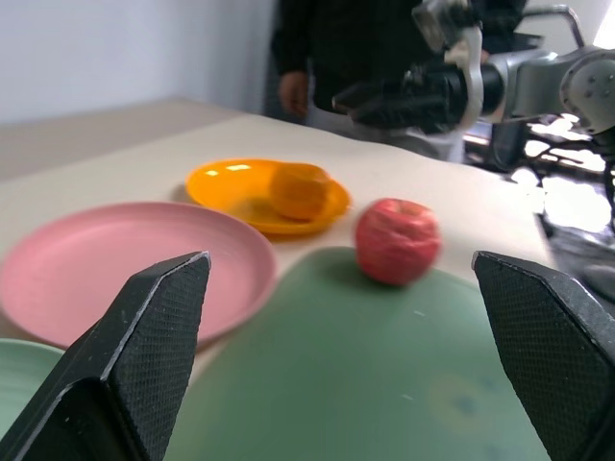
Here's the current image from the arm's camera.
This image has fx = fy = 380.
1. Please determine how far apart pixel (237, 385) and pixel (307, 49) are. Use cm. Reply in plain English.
Close to 86.3 cm.
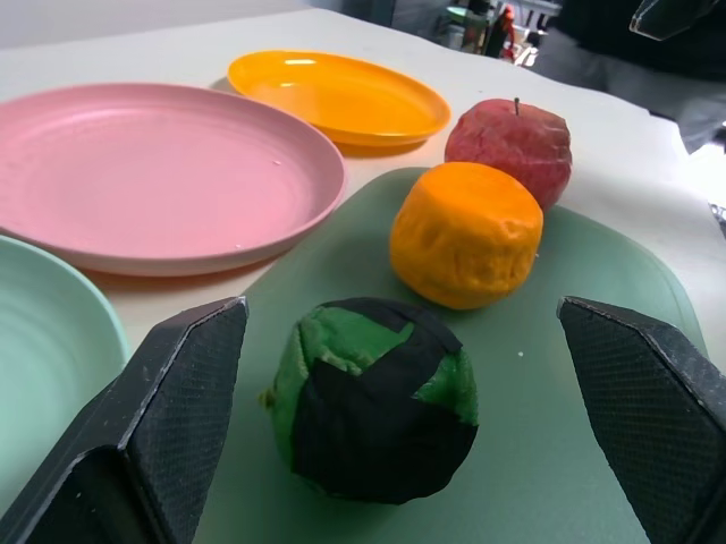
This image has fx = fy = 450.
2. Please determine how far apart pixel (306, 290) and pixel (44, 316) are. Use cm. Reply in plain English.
Close to 10.2 cm.
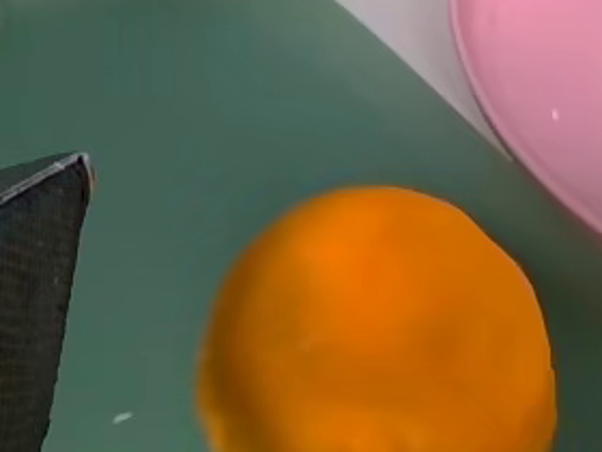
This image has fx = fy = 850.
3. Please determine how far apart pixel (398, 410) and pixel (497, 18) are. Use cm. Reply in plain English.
Close to 15.4 cm.
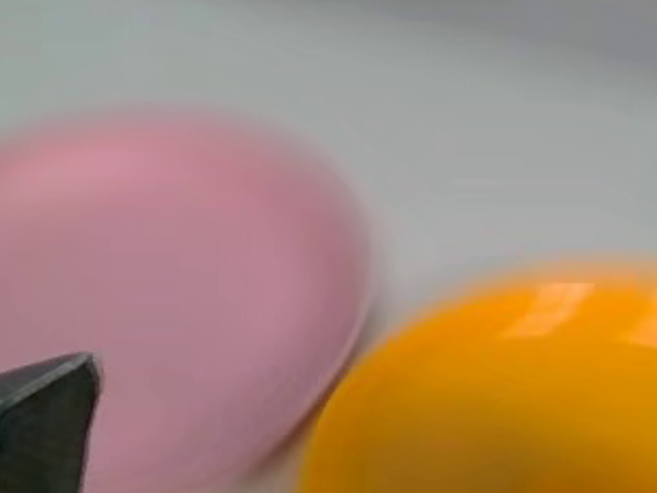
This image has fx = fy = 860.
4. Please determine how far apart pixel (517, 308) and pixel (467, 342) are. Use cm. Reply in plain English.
Close to 2.2 cm.
